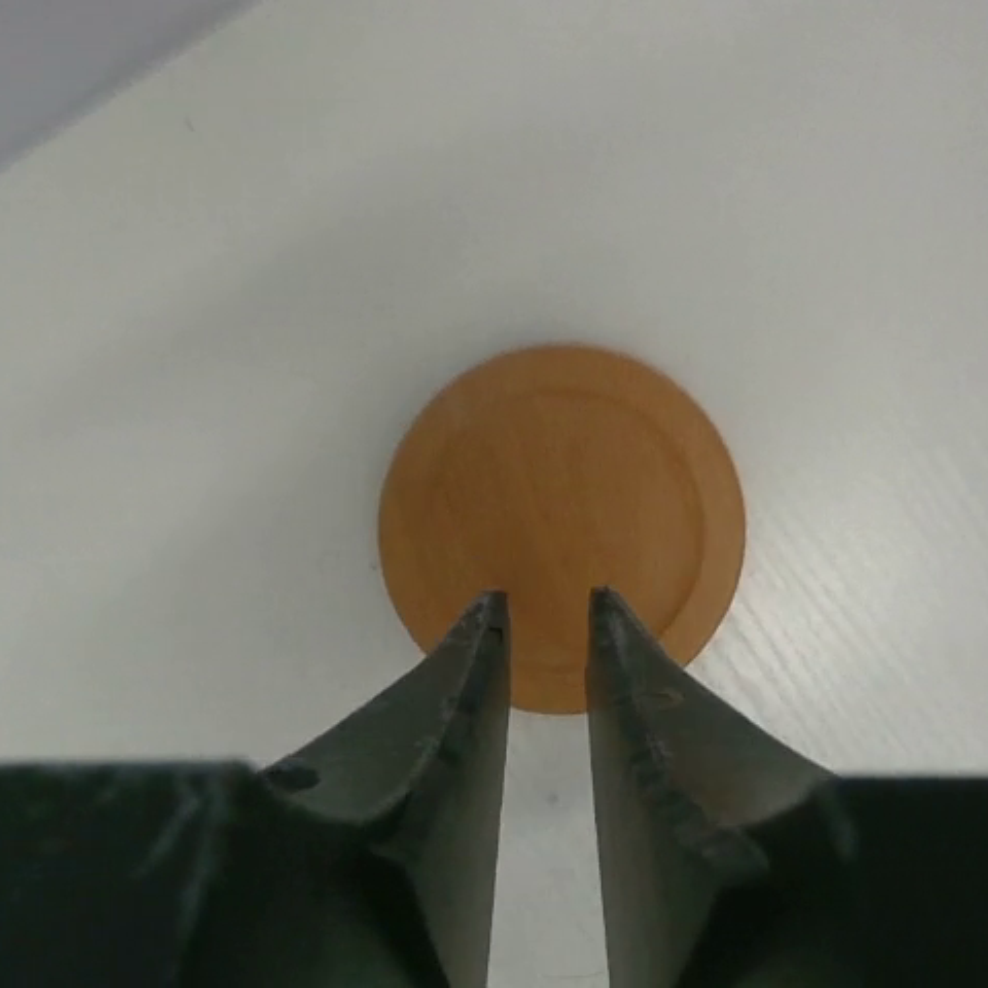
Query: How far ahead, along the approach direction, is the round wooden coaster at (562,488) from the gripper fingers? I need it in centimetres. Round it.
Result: about 6 centimetres
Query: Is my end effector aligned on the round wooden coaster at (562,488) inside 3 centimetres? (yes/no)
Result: no
